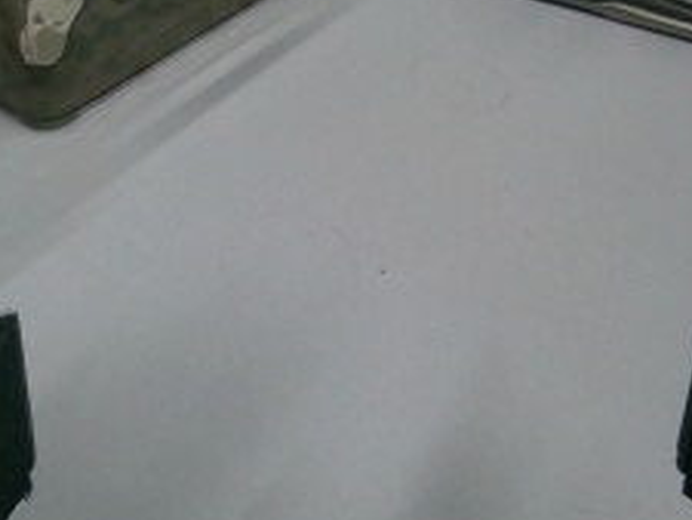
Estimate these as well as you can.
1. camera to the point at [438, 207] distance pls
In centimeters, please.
21.5 centimetres
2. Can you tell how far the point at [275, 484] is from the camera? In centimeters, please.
14.4 centimetres
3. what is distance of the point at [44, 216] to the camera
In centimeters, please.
18.9 centimetres
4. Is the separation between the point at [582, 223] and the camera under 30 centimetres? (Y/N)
Y
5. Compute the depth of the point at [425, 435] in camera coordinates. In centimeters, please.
15.8 centimetres
